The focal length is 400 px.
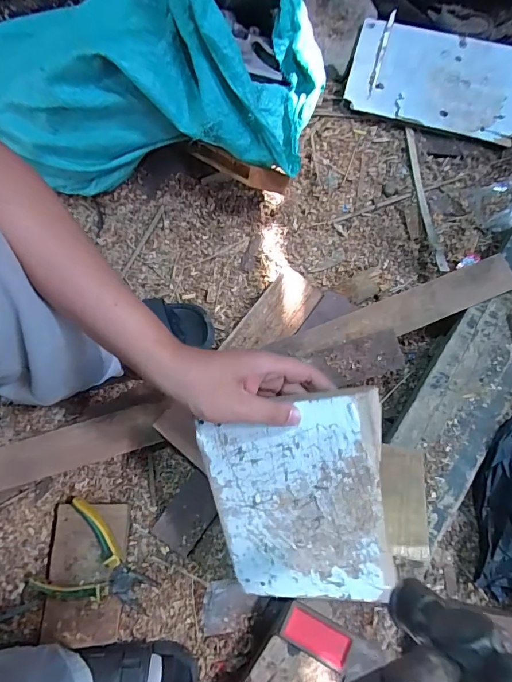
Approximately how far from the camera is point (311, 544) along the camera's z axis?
395 millimetres

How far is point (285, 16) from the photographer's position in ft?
2.426

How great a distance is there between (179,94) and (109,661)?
0.764 m

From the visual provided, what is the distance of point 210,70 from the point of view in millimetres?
580

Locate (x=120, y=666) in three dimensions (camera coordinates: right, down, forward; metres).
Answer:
(-0.162, 0.391, 0.458)

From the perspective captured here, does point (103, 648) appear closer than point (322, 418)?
No

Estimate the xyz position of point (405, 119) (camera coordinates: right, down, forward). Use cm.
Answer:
(29.1, -42.6, 79.9)

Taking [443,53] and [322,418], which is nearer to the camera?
[322,418]

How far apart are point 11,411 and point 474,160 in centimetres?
92.8

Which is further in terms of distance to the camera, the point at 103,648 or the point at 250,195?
the point at 250,195

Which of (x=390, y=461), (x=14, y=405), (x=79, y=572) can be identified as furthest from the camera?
(x=14, y=405)

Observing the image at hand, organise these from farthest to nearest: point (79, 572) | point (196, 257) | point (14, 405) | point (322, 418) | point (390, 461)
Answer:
point (196, 257), point (14, 405), point (79, 572), point (390, 461), point (322, 418)

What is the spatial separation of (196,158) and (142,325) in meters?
0.515

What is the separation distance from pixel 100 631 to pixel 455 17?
126.9 centimetres

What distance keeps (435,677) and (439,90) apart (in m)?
0.918

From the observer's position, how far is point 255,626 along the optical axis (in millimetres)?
494

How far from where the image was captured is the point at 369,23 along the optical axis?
799 mm

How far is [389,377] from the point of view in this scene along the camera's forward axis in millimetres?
624

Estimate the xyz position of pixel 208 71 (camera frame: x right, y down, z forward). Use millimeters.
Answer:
(-64, -369, 583)

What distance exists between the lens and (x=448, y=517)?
48.5 centimetres

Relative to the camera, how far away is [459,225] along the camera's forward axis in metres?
0.725

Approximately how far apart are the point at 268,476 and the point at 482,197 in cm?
67.2

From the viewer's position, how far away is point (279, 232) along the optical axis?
751mm
